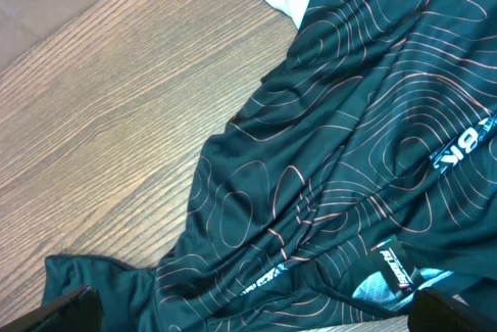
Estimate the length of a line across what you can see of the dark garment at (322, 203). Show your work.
Real size ≈ 28.3 cm
Edges: (293, 42), (345, 323)
Apparent size = √((345 − 293)² + (323 − 42)²) = 286 px
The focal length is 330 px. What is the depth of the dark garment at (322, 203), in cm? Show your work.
Distance = focal length × real size ÷ apparent size = 330 × 28.3 ÷ 286 = 32.7 cm
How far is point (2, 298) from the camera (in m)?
0.39
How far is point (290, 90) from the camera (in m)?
0.34
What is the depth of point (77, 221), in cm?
38.7
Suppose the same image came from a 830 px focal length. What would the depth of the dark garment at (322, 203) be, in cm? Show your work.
Distance = focal length × real size ÷ apparent size = 830 × 28.3 ÷ 286 = 82.1 cm
